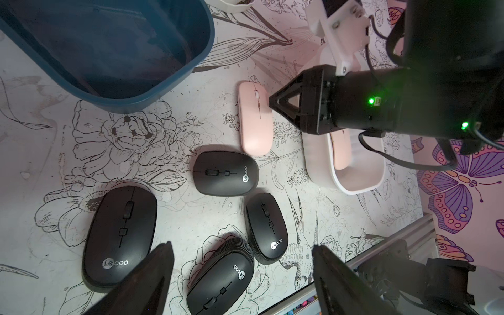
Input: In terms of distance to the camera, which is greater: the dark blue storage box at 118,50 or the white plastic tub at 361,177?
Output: white plastic tub
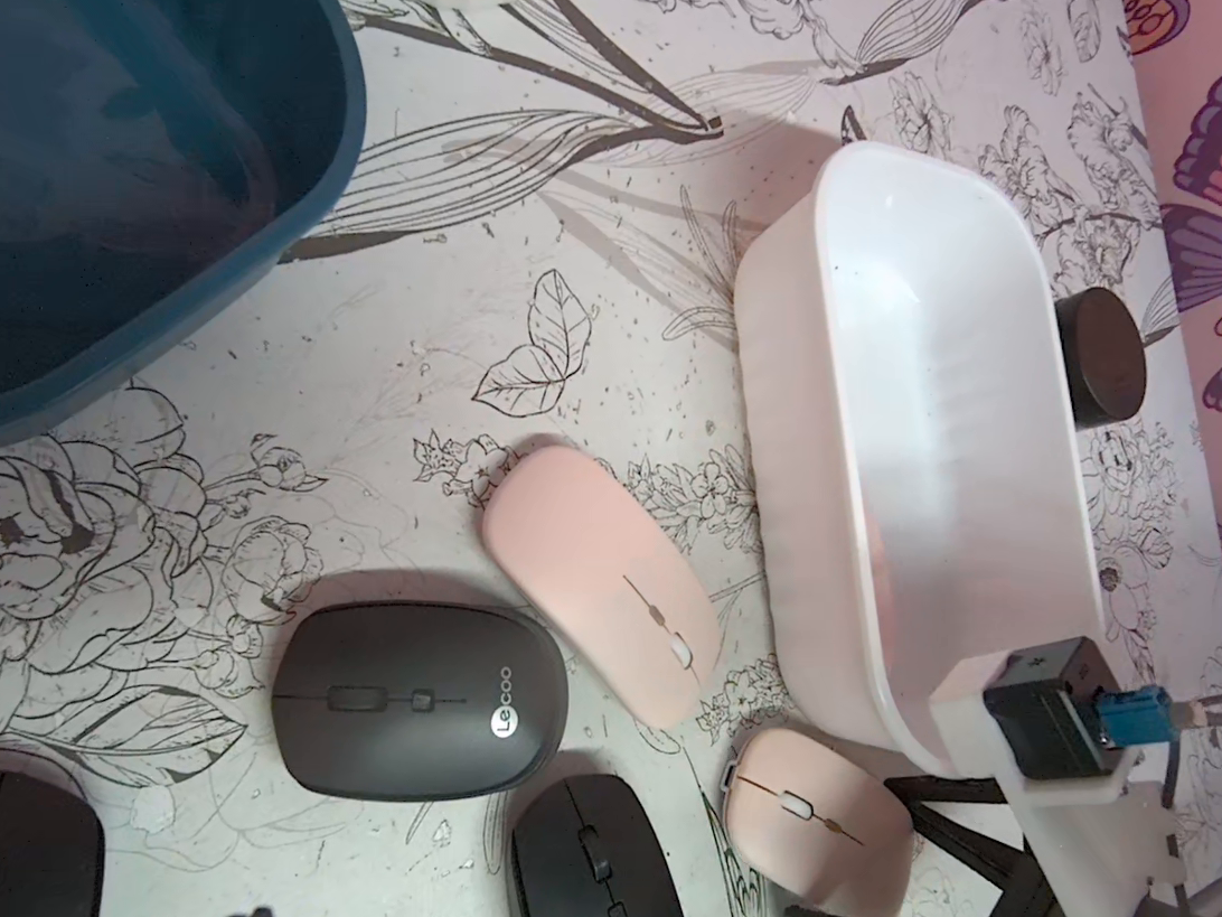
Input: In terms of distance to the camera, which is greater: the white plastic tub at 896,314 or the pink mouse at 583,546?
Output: white plastic tub
